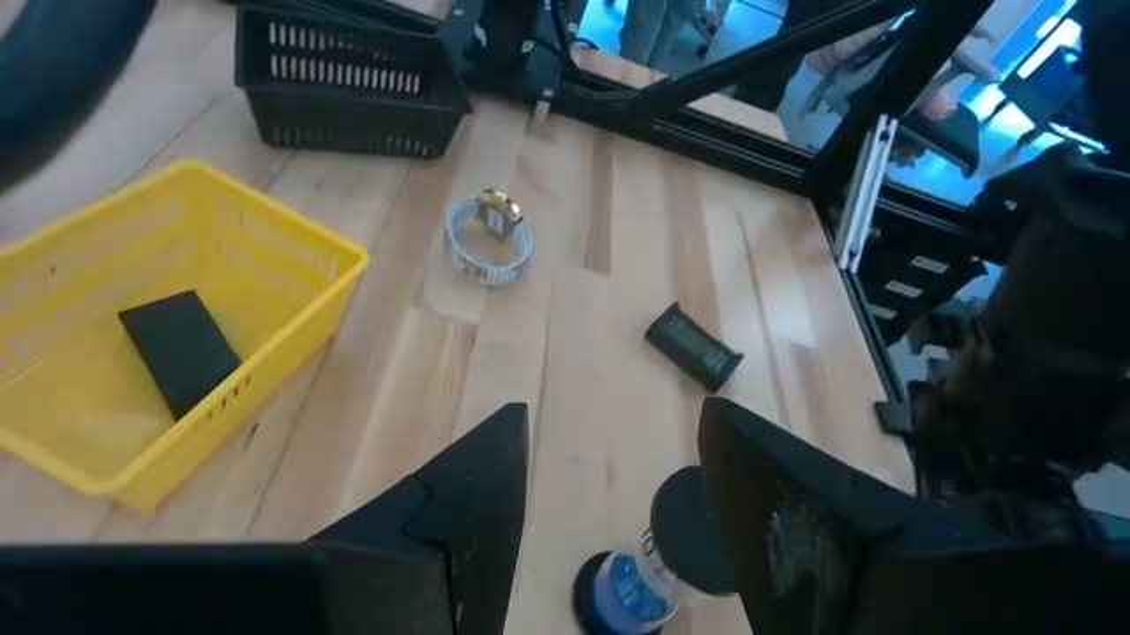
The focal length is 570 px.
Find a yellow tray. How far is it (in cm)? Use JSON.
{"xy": [186, 231], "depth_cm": 30.6}
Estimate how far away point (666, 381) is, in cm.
38.2
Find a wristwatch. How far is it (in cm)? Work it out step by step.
Location: (488, 209)
Edge pixels: (449, 256), (524, 226)
Size in the image = √((524 − 449)² + (256 − 226)²) = 81 px
Actual size ≈ 5.7 cm
Distance from the camera = focal length × actual size / size in the image = 570 × 5.7 / 81 = 40.1 cm
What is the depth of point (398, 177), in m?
0.430
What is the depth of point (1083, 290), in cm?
22.0
